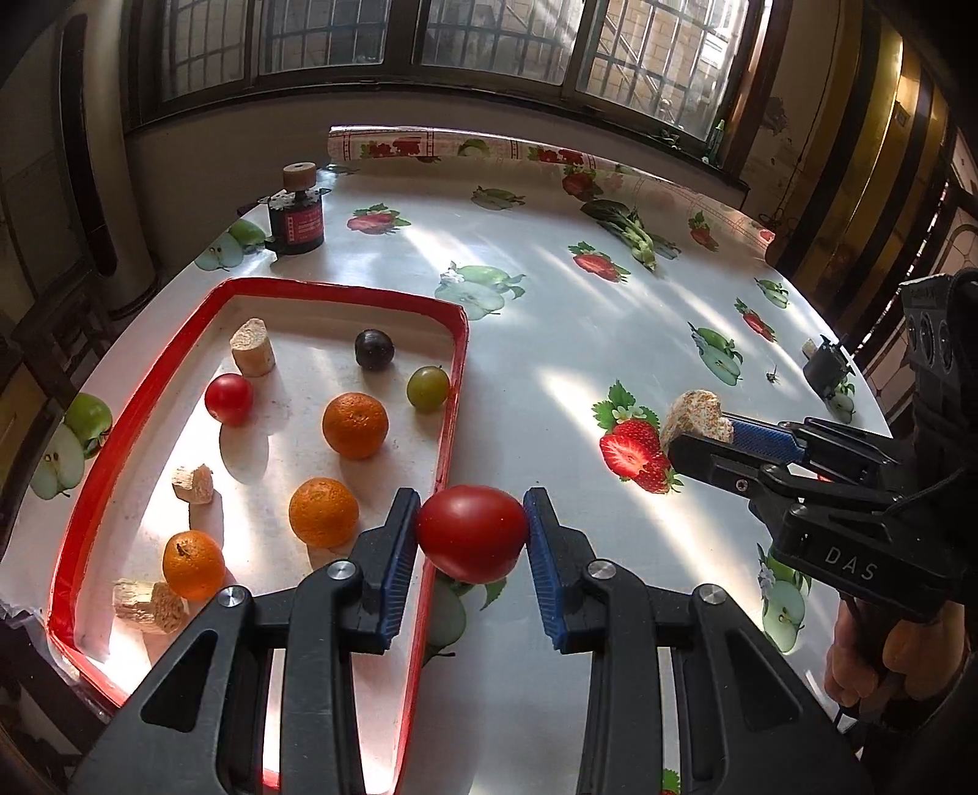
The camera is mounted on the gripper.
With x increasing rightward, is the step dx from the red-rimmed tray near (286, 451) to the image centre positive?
yes
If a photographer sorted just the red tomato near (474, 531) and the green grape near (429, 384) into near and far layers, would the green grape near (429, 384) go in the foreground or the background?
the background
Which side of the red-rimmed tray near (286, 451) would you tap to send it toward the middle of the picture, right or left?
left
